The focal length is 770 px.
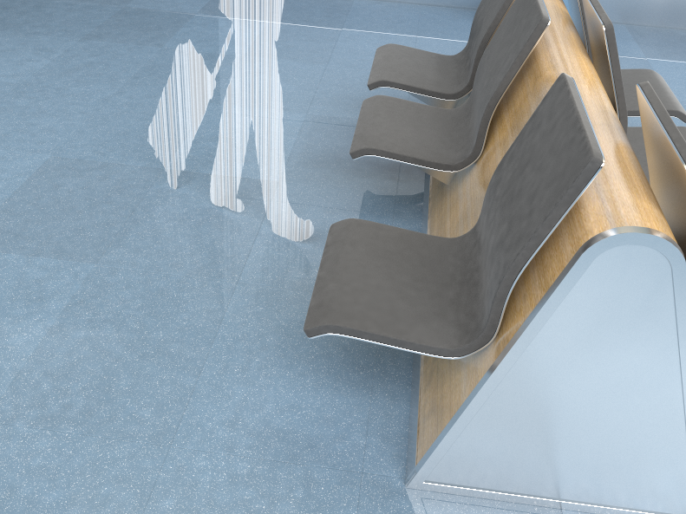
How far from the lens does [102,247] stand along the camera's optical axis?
8.89 ft

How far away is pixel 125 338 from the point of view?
2.31 metres

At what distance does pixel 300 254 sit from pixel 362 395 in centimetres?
74

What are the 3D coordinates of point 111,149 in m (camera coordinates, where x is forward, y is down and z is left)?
(3.35, -0.47, 1.01)

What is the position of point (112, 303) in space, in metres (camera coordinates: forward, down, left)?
(2.45, 0.15, 0.73)

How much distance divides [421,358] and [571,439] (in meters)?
0.57

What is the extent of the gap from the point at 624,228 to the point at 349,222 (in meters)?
0.87

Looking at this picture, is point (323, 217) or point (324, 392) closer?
point (324, 392)

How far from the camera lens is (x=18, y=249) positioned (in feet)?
8.75

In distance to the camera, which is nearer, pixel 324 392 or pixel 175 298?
pixel 324 392

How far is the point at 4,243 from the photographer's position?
2694 mm

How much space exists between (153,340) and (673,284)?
147 cm

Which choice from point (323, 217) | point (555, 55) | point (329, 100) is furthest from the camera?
point (329, 100)

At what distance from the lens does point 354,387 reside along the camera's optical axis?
219 cm

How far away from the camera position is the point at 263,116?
8.65 ft

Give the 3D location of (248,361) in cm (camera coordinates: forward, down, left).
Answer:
(226, 30, 28)

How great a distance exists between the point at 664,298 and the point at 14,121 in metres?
3.02

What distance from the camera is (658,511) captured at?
6.07ft

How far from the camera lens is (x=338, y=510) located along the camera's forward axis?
6.03 ft

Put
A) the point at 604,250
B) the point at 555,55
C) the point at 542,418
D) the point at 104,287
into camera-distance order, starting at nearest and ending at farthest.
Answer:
the point at 604,250 → the point at 542,418 → the point at 555,55 → the point at 104,287

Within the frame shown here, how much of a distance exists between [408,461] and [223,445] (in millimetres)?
475

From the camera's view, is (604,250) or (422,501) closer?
(604,250)

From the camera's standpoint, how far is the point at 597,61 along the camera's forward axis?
266 cm
